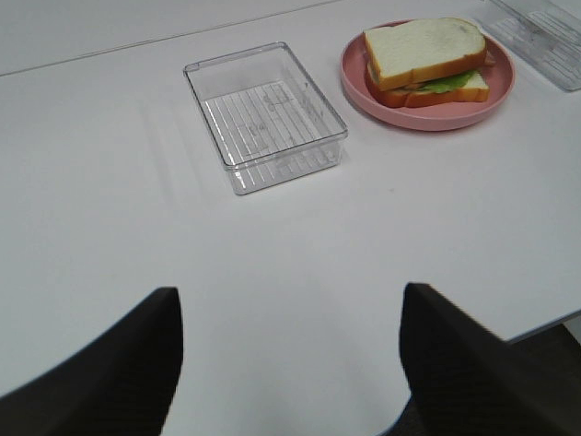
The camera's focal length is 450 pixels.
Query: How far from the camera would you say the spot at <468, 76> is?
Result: 54 centimeters
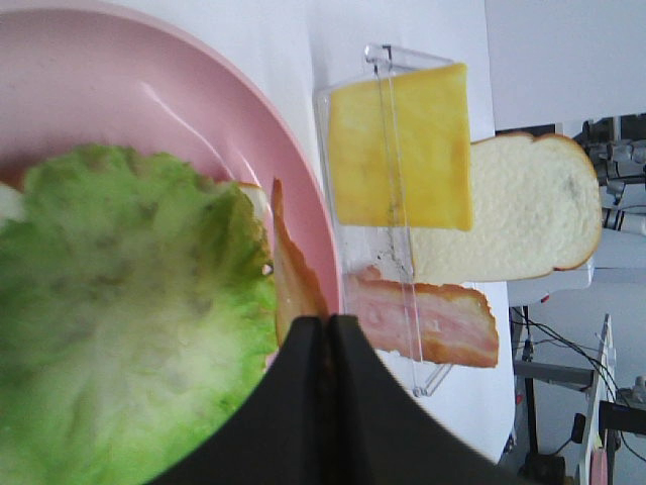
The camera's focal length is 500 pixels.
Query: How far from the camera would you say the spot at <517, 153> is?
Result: 34 centimeters
